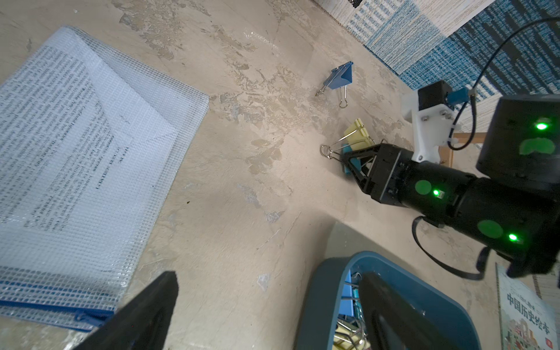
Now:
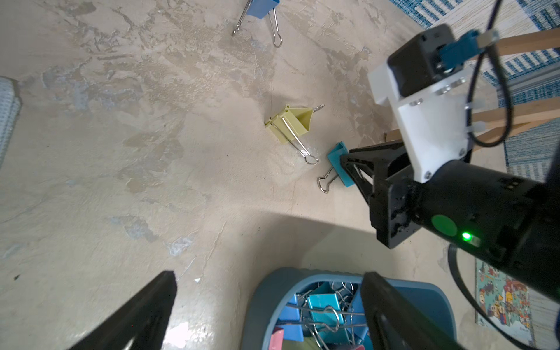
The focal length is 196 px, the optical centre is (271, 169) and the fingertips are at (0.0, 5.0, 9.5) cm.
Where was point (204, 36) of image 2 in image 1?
[300, 93]
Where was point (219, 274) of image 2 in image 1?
[293, 247]
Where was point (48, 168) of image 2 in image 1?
[213, 145]
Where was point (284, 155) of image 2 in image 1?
[341, 178]
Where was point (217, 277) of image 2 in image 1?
[291, 249]
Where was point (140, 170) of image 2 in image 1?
[257, 160]
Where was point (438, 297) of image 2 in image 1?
[459, 312]
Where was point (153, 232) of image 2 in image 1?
[259, 202]
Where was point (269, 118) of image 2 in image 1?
[333, 151]
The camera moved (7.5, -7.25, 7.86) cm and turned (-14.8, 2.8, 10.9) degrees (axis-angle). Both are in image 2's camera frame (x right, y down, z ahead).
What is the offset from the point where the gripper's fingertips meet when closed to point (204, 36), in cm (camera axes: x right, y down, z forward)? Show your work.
Match in image 1: (300, 93)
Lens distortion: small
With the camera's turn undone = (300, 93) rotated by (14.8, -2.8, -10.9) degrees = (272, 23)
Parallax in x = 272 - 204 = 68 px
Pixels from centre = 272 - 271 = 1 px
Depth = (focal length * move right - pixels from centre * move ahead) / parallax = (196 * 7.5 - 1 * 7.86) / 68 = (1470 - 7.86) / 68 = 1462.14 / 68 = 21.5 cm
Right of the camera: about -7.3 cm
Down from the camera: about -13.7 cm
Offset = (right, down, depth) - fingertips = (-7.3, -13.7, 21.5) - (0.0, 5.0, 9.5) = (-7.3, -18.7, 12.0) cm
Between the fingers? no
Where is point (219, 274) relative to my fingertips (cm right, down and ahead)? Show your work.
Match in image 1: (293, 247)
Lens distortion: small
With the camera's turn undone = (293, 247) rotated by (14.8, -2.8, -10.9) degrees = (291, 189)
Parallax in y = 189 - 274 = -85 px
Pixels from centre = 189 - 169 = 20 px
Depth = (focal length * move down - pixels from centre * move ahead) / parallax = (196 * (-7.25) - 20 * 7.86) / (-85) = (-1421 - 157.2) / (-85) = -1578.2 / (-85) = 18.6 cm
Right of the camera: about -4.9 cm
Down from the camera: about 9.3 cm
Offset = (right, down, depth) - fingertips = (-4.9, 9.3, 18.6) - (0.0, 5.0, 9.5) = (-4.9, 4.3, 9.1) cm
Between the fingers? no
